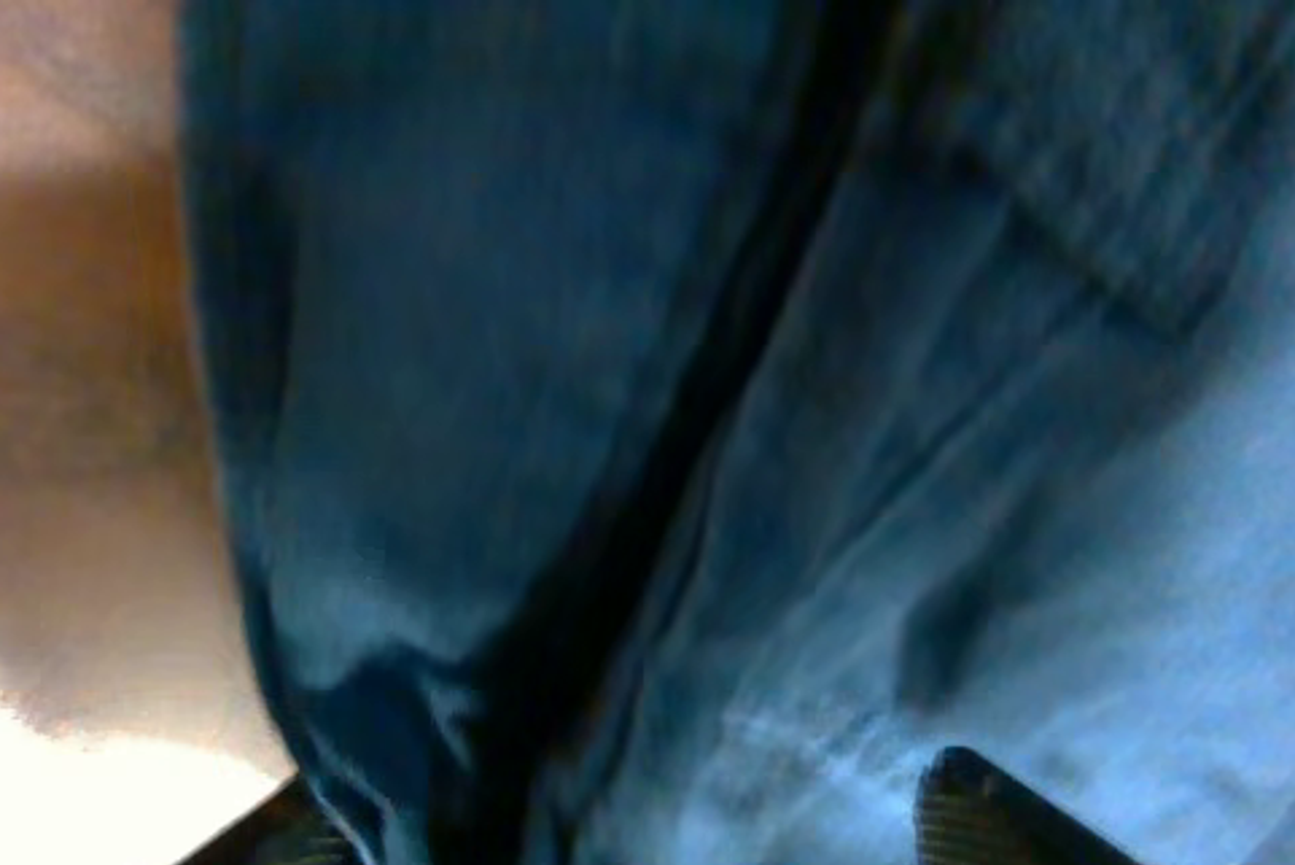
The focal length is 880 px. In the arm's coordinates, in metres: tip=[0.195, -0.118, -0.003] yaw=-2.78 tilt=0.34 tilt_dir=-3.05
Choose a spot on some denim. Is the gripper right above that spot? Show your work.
Denim: pixel (644, 540)
Spot straight below the gripper: (623, 761)
Gap right in the picture ~ 0.002 m
Gap up in the picture ~ 0.029 m
Picture right, in the arm's axes = (cos(yaw), sin(yaw)) = (cos(-2.78), sin(-2.78)) = (-0.935, -0.354)
Picture up, in the arm's axes = (-sin(yaw), cos(yaw)) = (0.354, -0.935)
Move = gap right * picture right + gap up * picture up = 0.002 * (-0.935, -0.354) + 0.029 * (0.354, -0.935) = (0.008, -0.028) m
Goal = tip + move = (0.195, -0.118) + (0.008, -0.028) = (0.203, -0.146) m
Length of the move = sqrt(0.008**2 + (-0.028)**2) = 0.029 m
Lined up (within 0.02 m)? 0.029 >= 0.02, so no
